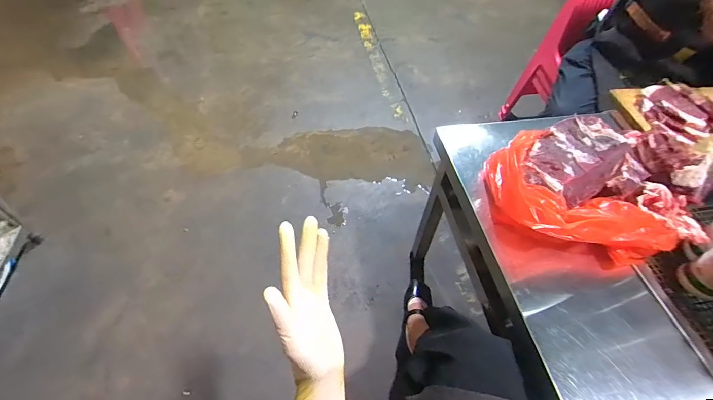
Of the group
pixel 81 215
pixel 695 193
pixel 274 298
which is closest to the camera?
pixel 274 298

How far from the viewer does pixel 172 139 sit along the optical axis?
4.789 ft

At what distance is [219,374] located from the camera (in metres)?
0.94

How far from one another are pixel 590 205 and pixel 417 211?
716mm

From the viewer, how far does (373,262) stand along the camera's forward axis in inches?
46.11

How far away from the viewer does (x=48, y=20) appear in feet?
6.63

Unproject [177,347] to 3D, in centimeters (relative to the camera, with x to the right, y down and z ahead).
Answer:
(-49.4, 40.8, 96.9)

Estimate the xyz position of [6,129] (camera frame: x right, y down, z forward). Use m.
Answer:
(-1.482, -0.300, 1.487)

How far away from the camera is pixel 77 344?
3.212 feet

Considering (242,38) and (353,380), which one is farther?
(242,38)

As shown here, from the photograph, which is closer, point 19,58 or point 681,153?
point 681,153

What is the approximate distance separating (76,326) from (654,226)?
1.40 m

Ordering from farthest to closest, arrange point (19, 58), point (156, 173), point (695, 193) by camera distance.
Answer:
1. point (19, 58)
2. point (156, 173)
3. point (695, 193)

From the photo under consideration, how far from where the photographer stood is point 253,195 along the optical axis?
128.5cm

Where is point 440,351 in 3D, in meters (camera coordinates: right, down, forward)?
(0.126, 0.227, 0.526)

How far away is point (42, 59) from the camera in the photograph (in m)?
1.81

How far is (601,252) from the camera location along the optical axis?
1.929 feet

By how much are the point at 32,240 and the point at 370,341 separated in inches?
46.10

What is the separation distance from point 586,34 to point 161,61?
1.91m

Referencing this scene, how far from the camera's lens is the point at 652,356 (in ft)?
1.65

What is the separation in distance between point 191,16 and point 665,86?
2.37 metres

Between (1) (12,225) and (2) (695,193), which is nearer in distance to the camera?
(2) (695,193)

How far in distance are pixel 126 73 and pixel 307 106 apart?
96.5 cm
